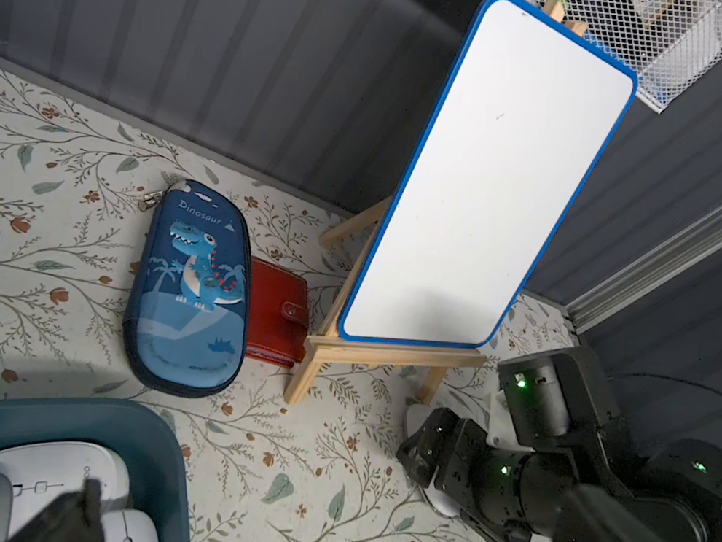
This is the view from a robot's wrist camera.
Turning the picture a quarter turn counterclockwise, is the red wallet then above or below the white mouse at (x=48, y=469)? Answer: above
In pixel coordinates where y counts downward from the top row, which of the white mouse or the red wallet has the smaller y value? Answer: the red wallet
When handing tools across in bottom-to-top image order, which of the red wallet or the white mouse passes over last? Answer: the red wallet
Scanning the image from right to left, would you reach the red wallet before or after the gripper? Answer: after
To bring the camera into contact with one of the white mouse or the red wallet, which needs less travel? Answer: the white mouse
Hit the white mouse from its right side, as seen in the image: would it move toward the picture's middle? Answer: no
